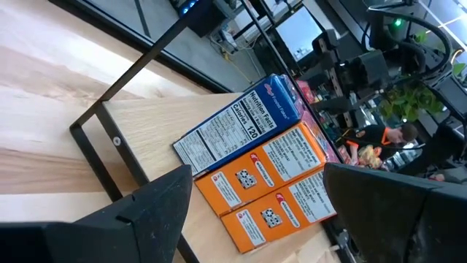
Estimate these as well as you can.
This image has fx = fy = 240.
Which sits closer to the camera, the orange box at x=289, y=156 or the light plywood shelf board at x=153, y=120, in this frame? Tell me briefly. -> The orange box, I think.
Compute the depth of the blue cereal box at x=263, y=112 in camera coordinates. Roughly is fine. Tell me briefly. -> Close to 7 in.
